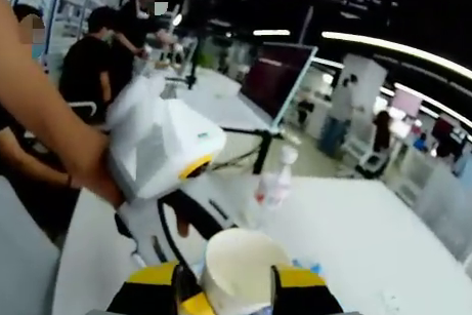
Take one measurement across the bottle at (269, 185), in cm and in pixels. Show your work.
Actual size ≈ 5.8 cm
Edge pixels: (260, 179), (286, 197)
Size in pixels = √((286 - 260)² + (197 - 179)²) = 32 px
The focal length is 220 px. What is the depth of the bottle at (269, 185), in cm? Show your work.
Depth = focal length · actual size / size in pixels = 220 · 5.8 / 32 = 39.9 cm
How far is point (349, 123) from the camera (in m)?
2.812
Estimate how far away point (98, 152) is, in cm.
15.9
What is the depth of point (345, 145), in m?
2.743
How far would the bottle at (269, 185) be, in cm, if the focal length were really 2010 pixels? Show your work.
Depth = focal length · actual size / size in pixels = 2010 · 5.8 / 32 = 364.3 cm
